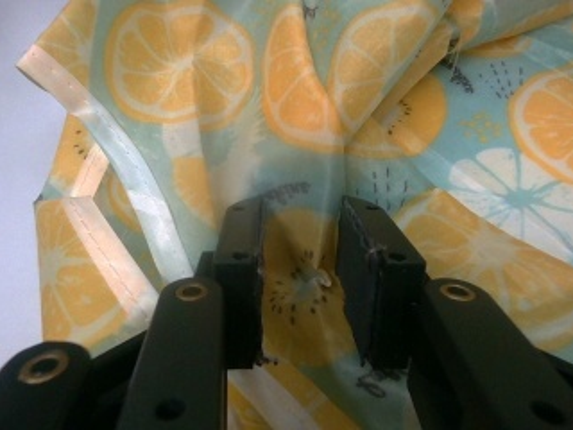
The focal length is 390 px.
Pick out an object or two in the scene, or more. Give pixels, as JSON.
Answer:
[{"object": "orange-print cloth", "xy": [421, 135]}]

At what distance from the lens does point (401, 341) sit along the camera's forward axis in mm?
76

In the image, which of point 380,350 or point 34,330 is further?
point 34,330

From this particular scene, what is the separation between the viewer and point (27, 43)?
0.18 m

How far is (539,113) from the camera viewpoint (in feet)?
0.45

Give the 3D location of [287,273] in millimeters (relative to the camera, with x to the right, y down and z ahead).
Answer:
(0, 15, 99)

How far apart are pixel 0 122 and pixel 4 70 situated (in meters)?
0.03

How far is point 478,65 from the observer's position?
14.7 cm

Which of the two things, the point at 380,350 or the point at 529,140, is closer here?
the point at 380,350

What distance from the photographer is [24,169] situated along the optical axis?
14.3cm

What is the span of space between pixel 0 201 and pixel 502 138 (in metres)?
0.18

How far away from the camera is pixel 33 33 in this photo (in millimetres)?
179

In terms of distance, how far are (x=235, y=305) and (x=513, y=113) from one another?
121 millimetres

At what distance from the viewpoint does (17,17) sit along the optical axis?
0.612ft

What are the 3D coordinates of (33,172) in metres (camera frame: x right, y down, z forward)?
(-0.097, -0.016, 0.142)

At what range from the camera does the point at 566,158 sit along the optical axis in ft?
0.42

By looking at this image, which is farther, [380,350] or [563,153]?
[563,153]
